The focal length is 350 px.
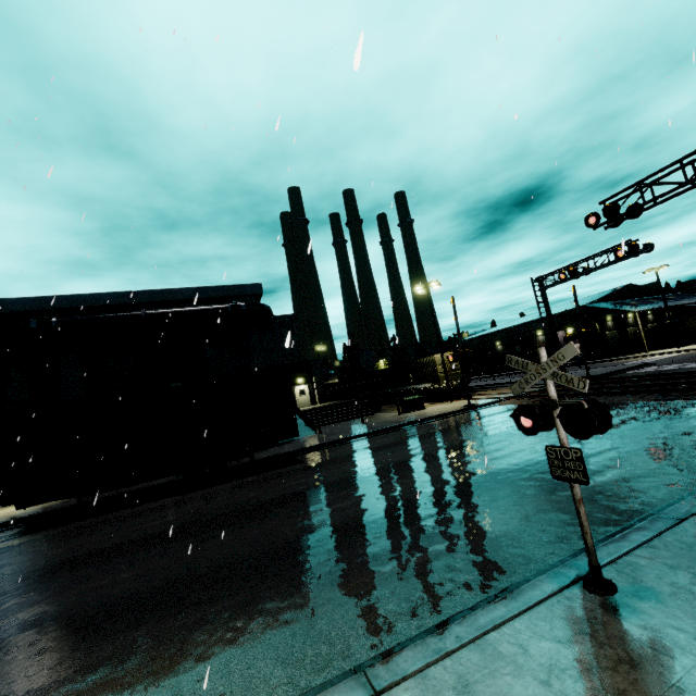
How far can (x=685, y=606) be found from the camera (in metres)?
3.53

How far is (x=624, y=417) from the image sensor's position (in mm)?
13273

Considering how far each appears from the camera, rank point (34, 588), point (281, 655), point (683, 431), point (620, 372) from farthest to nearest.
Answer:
point (620, 372), point (683, 431), point (34, 588), point (281, 655)

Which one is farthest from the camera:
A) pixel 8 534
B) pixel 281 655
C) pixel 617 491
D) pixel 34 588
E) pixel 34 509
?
pixel 34 509

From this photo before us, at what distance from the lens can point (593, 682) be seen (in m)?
2.93

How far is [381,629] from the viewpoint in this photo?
4406mm

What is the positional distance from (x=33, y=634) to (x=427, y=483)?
8561 millimetres

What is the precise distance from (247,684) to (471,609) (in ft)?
9.06

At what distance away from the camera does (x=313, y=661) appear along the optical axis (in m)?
4.08

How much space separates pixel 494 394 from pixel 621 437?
17.5 m

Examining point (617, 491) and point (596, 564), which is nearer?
point (596, 564)

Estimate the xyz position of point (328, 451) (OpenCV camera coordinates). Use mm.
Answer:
(-972, 5307, 17781)

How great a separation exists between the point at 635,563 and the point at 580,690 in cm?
219

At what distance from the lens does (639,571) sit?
13.7ft

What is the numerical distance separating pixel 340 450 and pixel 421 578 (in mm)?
12311

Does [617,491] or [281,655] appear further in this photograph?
[617,491]

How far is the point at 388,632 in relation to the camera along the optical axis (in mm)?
4324

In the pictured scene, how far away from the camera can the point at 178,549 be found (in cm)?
835

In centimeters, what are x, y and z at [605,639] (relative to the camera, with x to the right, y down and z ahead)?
(245, 278, 332)

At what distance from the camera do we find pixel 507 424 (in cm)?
1609

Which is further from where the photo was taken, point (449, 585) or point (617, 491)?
point (617, 491)

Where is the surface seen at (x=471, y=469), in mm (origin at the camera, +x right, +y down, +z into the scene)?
(3672, 3607, 10352)

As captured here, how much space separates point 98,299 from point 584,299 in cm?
6520
